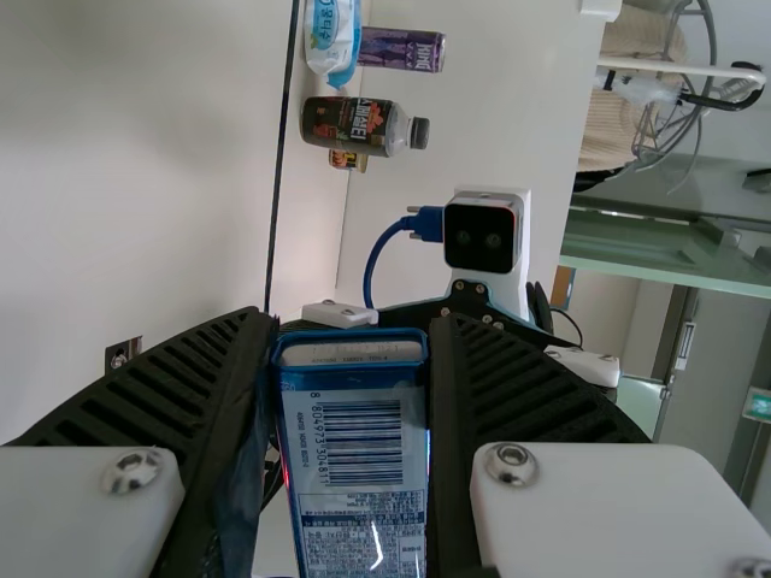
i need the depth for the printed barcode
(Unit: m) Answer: 0.112
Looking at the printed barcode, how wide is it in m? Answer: 0.018
